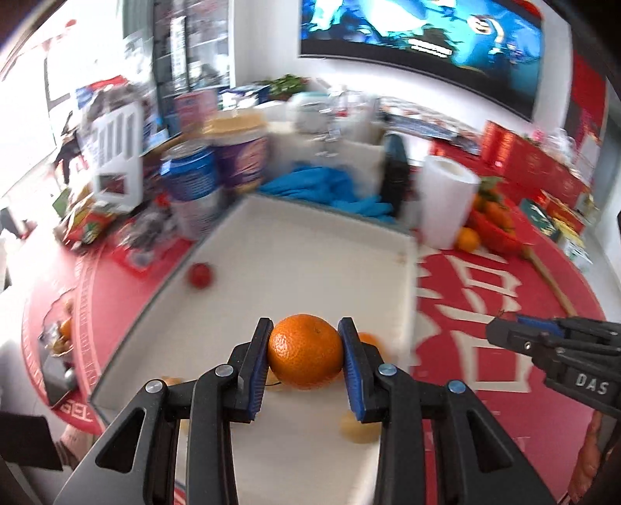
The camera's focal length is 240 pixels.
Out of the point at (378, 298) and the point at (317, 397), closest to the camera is the point at (317, 397).
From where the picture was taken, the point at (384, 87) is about 130 centimetres away.
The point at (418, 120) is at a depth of 115 centimetres.
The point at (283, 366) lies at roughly 9 centimetres from the camera.
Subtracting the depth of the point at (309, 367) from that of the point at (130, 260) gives 14 centimetres.
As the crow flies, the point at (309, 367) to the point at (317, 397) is 9 centimetres.
